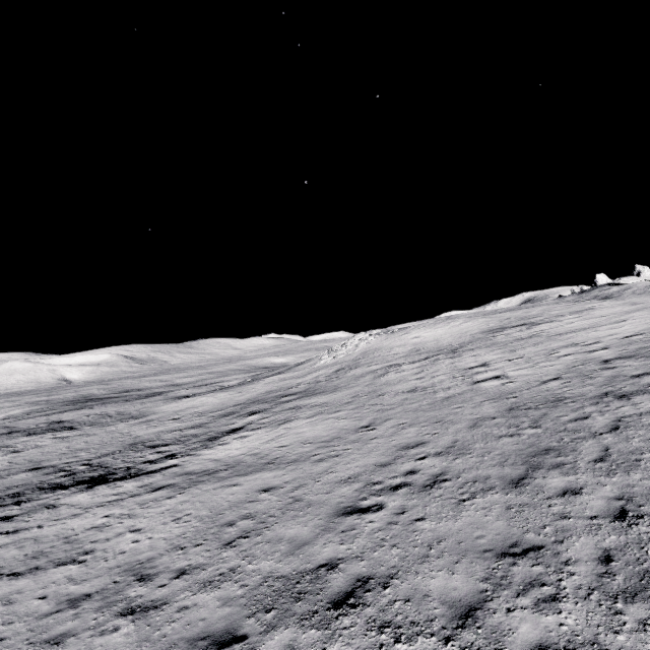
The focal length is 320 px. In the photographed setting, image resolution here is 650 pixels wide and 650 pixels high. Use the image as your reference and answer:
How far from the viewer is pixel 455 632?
5172 millimetres

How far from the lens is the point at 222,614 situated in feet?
21.8

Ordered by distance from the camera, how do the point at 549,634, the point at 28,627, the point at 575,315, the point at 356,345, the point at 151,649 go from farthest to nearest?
the point at 356,345, the point at 575,315, the point at 28,627, the point at 151,649, the point at 549,634

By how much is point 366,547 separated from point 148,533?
7.39 metres

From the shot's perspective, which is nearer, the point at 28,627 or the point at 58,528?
the point at 28,627

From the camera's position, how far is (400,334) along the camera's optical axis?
38844 millimetres

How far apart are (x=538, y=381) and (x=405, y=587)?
12.4 metres

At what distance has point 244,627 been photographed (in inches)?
245

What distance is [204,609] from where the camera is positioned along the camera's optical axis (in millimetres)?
6879

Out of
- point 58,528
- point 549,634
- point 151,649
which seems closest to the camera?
point 549,634

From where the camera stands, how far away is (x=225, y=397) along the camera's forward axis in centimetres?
3456

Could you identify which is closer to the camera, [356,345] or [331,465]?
[331,465]

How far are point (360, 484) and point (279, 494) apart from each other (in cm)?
283

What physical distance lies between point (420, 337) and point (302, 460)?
2443 cm

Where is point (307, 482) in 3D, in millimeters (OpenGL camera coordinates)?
(-628, -5581, -11484)

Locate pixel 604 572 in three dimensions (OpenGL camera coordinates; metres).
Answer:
(4.76, -4.21, -5.53)

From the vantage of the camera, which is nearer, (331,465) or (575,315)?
(331,465)

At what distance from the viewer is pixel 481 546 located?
671 cm

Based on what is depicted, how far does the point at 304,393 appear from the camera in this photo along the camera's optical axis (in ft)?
86.7

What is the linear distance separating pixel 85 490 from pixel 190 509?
7.93 metres

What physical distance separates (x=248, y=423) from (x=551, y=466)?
17.6 metres

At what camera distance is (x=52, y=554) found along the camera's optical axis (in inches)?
407

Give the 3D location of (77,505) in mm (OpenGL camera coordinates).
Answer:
(-10564, -7701, -13883)
